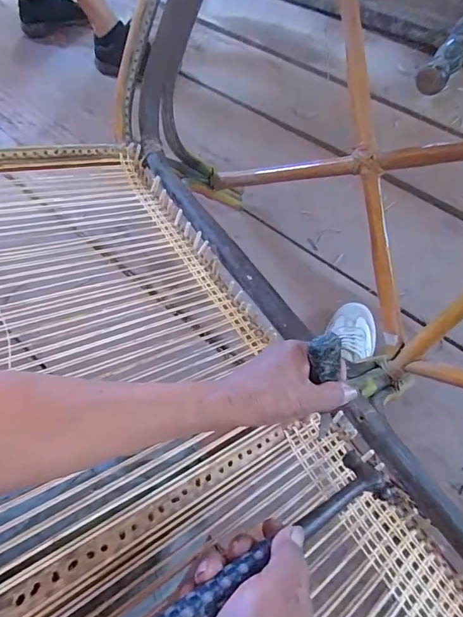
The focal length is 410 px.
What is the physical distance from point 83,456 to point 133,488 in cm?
8.3

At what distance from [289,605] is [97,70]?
1.48 m

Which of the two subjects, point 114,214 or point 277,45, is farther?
point 277,45

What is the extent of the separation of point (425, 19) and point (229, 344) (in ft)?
4.96

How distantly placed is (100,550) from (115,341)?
0.661 feet

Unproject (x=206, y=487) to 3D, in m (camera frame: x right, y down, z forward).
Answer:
(-0.023, 0.166, 0.374)

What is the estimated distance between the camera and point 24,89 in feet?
4.41

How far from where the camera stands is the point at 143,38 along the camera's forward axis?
1.981ft

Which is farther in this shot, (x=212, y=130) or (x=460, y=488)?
(x=212, y=130)

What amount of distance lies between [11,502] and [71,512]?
0.152 ft

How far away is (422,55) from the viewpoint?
4.421 ft

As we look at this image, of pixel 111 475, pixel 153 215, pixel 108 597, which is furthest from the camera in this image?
pixel 153 215

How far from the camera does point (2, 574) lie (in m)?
0.29

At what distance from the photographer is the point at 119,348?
44.4 cm

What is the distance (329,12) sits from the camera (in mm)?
1477

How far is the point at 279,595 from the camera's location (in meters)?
0.27

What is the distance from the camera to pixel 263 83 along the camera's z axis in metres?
1.30

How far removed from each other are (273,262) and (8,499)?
29.44 inches

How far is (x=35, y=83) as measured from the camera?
4.414 ft

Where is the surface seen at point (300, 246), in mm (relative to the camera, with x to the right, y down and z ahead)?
(165, -146, 962)

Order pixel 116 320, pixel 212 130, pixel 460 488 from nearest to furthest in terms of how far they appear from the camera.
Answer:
pixel 116 320 → pixel 460 488 → pixel 212 130

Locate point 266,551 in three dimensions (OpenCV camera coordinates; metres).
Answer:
(0.026, 0.183, 0.304)

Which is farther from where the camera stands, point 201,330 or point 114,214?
point 114,214
